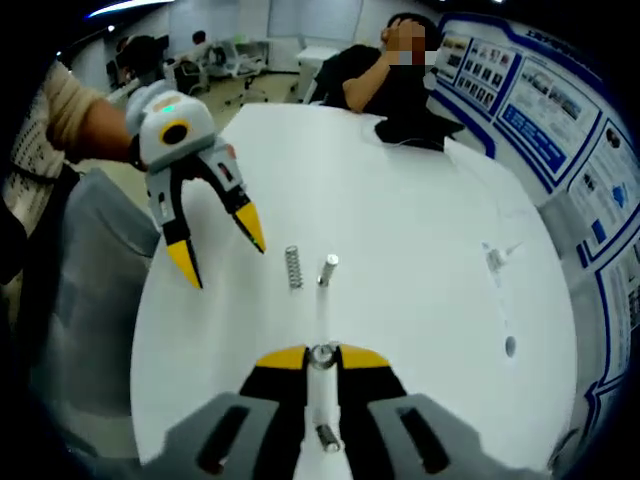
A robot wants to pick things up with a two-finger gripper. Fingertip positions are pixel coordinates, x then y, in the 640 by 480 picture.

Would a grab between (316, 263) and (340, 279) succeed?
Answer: Yes

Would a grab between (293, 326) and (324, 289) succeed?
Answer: No

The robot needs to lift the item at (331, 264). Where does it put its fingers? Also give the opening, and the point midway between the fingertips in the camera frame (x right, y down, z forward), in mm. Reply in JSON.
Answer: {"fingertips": [[318, 264], [336, 280]], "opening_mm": 28, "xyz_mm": [4, 29, 235]}

